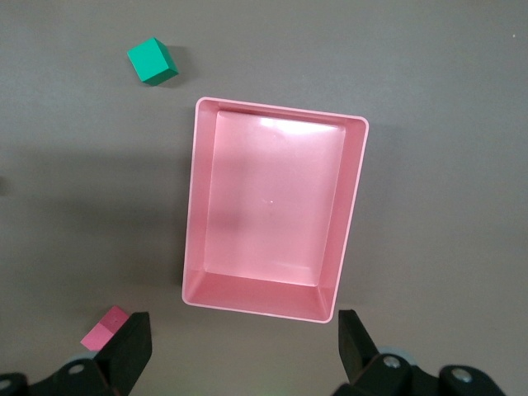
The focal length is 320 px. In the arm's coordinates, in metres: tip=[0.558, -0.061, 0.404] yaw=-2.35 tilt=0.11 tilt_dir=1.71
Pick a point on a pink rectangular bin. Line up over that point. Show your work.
Pink rectangular bin: at (275, 171)
Where the gripper would land: (273, 185)
Gap right in the picture ≈ 0.004 m
Gap up in the picture ≈ 0.025 m
Picture right, in the arm's axes = (cos(yaw), sin(yaw)) = (cos(-2.35), sin(-2.35)) = (-0.703, -0.711)
Picture up, in the arm's axes = (-sin(yaw), cos(yaw)) = (0.711, -0.703)
Move = gap right · picture right + gap up · picture up = 0.004 · (-0.703, -0.711) + 0.025 · (0.711, -0.703) = (0.015, -0.020) m
Goal = tip + move = (0.558, -0.061) + (0.015, -0.020) = (0.573, -0.081) m
Distance to move = √(0.015² + (-0.020)²) = 0.025 m
Lined up before the move (within 0.02 m)? 0.025 ≥ 0.02, so no
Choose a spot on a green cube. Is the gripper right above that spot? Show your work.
Green cube: at (151, 59)
Where the gripper would land: (273, 185)
Gap right in the picture ≈ -0.183 m
Gap up in the picture ≈ 0.203 m
Picture right, in the arm's axes = (cos(yaw), sin(yaw)) = (cos(-2.35), sin(-2.35)) = (-0.703, -0.711)
Picture up, in the arm's axes = (-sin(yaw), cos(yaw)) = (0.711, -0.703)
Move = gap right · picture right + gap up · picture up = -0.183 · (-0.703, -0.711) + 0.203 · (0.711, -0.703) = (0.273, -0.013) m
Goal = tip + move = (0.558, -0.061) + (0.273, -0.013) = (0.831, -0.074) m
Distance to move = √(0.273² + (-0.013)²) = 0.273 m
Lined up (within 0.02 m)? 0.273 ≥ 0.02, so no
